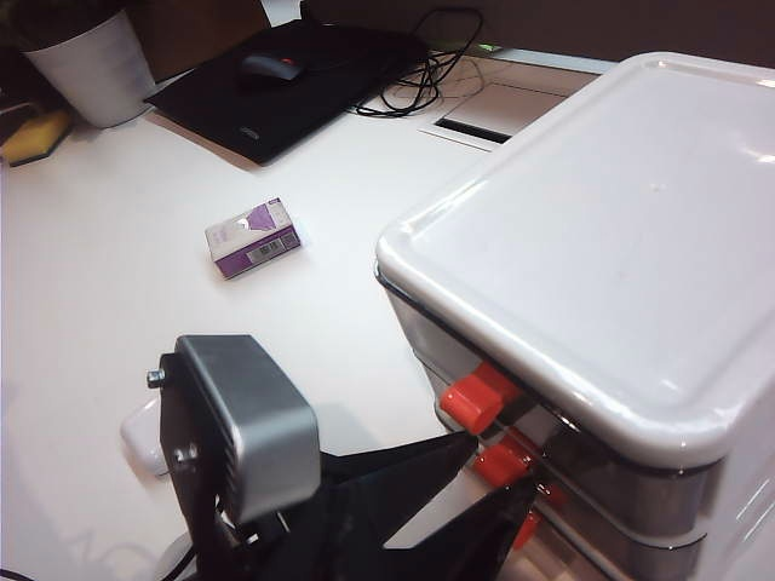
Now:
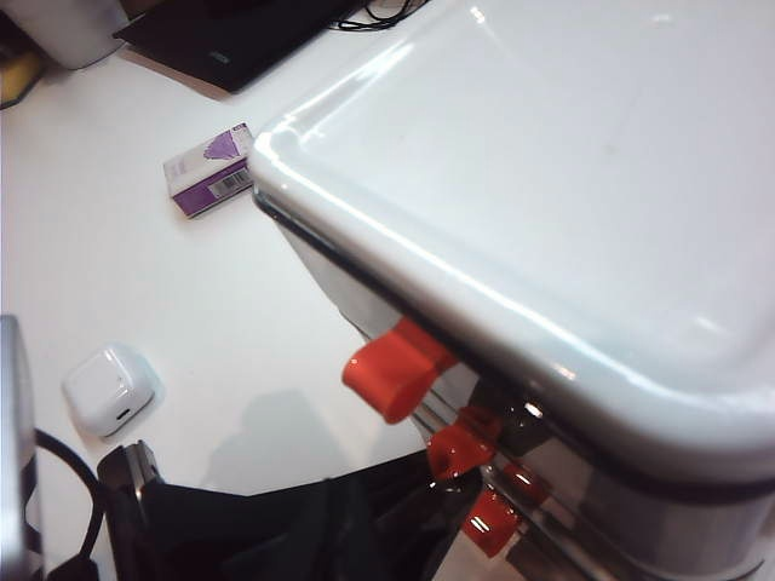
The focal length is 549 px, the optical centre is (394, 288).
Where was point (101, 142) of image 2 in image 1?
[135, 202]
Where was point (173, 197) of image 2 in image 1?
[216, 262]
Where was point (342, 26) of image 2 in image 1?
[359, 111]
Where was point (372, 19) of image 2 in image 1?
[387, 108]
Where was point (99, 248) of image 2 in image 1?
[142, 303]
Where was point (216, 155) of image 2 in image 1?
[254, 226]
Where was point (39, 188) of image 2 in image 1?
[76, 241]
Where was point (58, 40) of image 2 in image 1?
[91, 102]
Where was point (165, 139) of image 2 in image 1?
[198, 204]
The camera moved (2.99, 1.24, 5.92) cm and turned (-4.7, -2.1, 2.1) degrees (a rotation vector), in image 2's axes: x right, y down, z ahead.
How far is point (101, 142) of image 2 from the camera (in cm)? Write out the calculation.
Same point in image 1: (135, 202)
Lens distortion: small
With the camera's turn undone = (135, 202) rotated by (4.7, 2.1, -2.1) degrees = (152, 166)
Disparity in x = 152 - 101 = 51 px
Pixels from centre = 152 - 394 = -242 px
Depth = (focal length · move right - pixels from centre · move ahead) / disparity = (549 · 2.99 - (-242) · 5.92) / 51 = (1641.51 - (-1432.64)) / 51 = 3074.15 / 51 = 60.3 cm
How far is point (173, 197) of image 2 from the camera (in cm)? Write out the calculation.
Same point in image 1: (216, 262)
Lens distortion: small
With the camera's turn undone = (216, 262) rotated by (4.7, 2.1, -2.1) degrees = (235, 223)
Disparity in x = 235 - 173 = 62 px
Pixels from centre = 235 - 394 = -159 px
Depth = (focal length · move right - pixels from centre · move ahead) / disparity = (549 · 2.99 - (-159) · 5.92) / 62 = (1641.51 - (-941.28)) / 62 = 2582.79 / 62 = 41.7 cm
